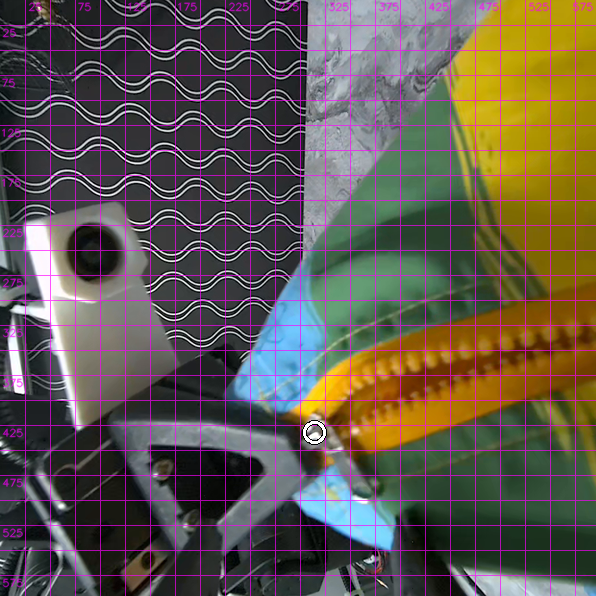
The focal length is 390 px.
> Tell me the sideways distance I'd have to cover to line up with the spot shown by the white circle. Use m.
Roughly 0.004 m right for the spot shown by the white circle.
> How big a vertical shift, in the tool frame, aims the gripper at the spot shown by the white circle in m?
I'd say 0.015 m up.
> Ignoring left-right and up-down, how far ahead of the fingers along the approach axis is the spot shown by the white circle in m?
Looks like 0.019 m.
